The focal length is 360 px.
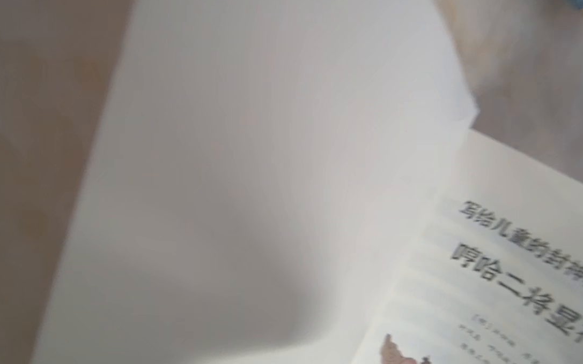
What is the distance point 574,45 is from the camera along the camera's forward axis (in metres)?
0.243

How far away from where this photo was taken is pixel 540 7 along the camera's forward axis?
0.191m

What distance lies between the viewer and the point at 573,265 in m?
0.149

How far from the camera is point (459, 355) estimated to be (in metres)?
0.170

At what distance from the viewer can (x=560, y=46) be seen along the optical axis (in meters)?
0.228

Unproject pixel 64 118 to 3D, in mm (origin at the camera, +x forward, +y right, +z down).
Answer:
(71, -44, -11)

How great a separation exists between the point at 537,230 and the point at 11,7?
0.185 meters

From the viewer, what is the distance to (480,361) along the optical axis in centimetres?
16.5

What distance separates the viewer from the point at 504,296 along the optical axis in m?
0.161

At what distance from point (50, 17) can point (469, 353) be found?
193 millimetres

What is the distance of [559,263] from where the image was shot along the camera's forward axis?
151 millimetres

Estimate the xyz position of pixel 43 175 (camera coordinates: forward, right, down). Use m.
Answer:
(0.072, -0.050, -0.001)

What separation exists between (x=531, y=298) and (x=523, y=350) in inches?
0.90

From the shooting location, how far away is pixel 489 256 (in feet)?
0.539

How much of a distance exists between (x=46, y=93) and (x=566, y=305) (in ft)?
0.634

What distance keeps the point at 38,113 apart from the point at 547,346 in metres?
0.197

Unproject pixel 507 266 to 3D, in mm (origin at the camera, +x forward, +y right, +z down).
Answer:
(160, 97, 36)
